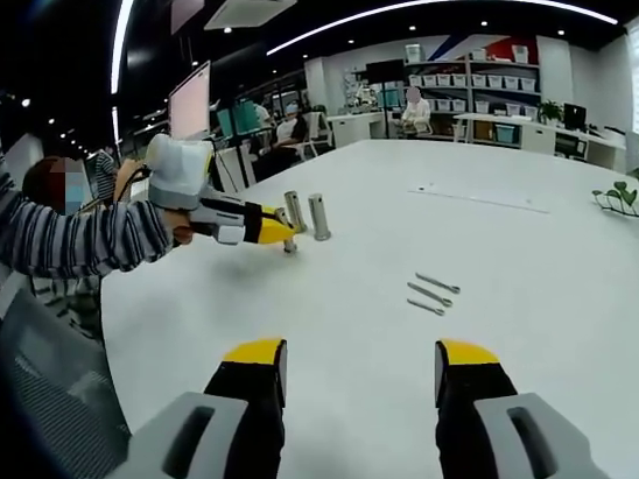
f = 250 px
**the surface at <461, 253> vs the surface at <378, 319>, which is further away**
the surface at <461, 253>

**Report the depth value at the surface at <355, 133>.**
That's 3.263 meters.

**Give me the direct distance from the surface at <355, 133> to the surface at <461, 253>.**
About 3.382 meters, straight-line.

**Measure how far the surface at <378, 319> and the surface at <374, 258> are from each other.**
About 0.098 meters apart.

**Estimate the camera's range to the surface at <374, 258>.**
That's 0.294 meters.

